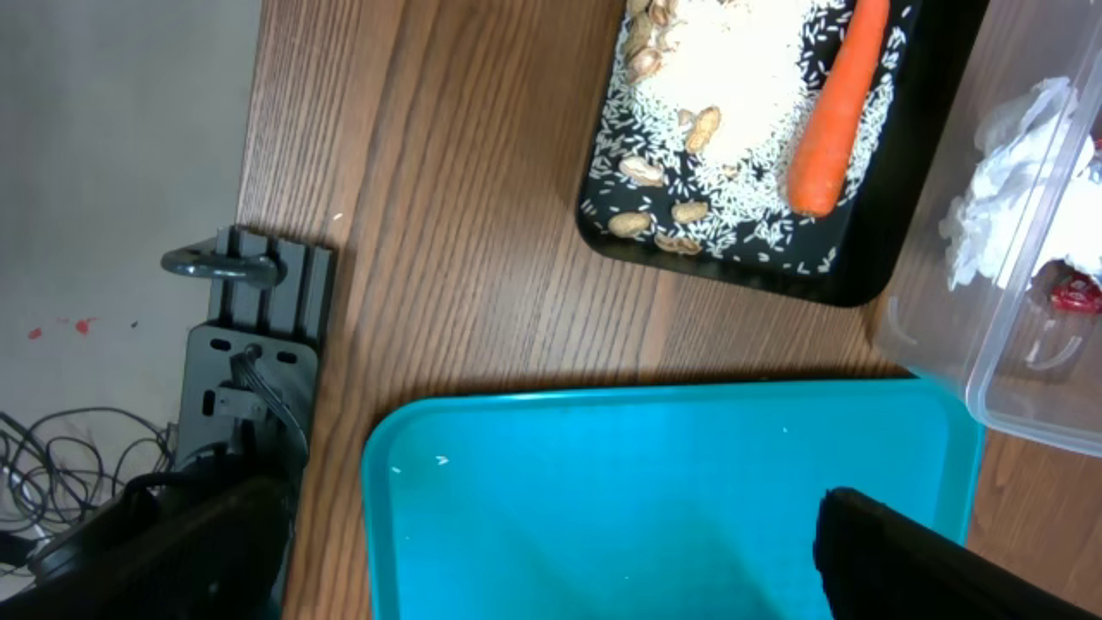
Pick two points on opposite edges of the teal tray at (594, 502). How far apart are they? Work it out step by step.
Physical size ~ 41.5 cm
Opposite edges: (368, 511), (972, 496)
Size in the image = sqrt((972 - 368)**2 + (511 - 496)**2) = 604 px
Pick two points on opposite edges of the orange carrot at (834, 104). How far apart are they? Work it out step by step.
Physical size ~ 2.4 cm
Opposite edges: (818, 100), (861, 112)
Size in the image = sqrt((861 - 818)**2 + (112 - 100)**2) = 45 px
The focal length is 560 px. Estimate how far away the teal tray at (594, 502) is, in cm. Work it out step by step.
Depth = focal length * physical size / size in the image = 560 * 41.5 / 604 = 38.5 cm
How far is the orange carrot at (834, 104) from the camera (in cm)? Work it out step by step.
Depth = focal length * physical size / size in the image = 560 * 2.4 / 45 = 29.9 cm
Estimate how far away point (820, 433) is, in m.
0.381
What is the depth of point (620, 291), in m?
0.346
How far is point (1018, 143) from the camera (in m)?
0.290
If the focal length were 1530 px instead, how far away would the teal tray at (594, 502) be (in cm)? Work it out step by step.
Depth = focal length * physical size / size in the image = 1530 * 41.5 / 604 = 105.1 cm
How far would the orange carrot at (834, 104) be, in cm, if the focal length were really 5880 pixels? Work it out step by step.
Depth = focal length * physical size / size in the image = 5880 * 2.4 / 45 = 313.6 cm
